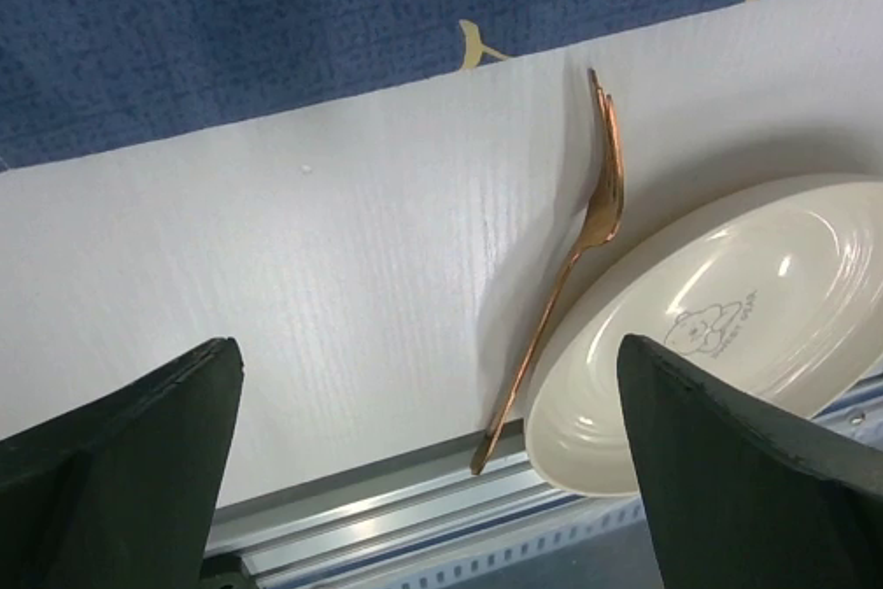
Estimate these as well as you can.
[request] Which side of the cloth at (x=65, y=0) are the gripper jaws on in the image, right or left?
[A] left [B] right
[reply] B
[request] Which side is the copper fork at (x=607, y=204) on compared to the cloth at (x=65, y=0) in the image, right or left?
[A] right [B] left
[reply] A
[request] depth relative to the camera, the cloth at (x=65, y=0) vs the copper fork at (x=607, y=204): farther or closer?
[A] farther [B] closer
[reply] B
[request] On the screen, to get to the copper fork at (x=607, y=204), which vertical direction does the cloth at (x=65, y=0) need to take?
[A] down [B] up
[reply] A
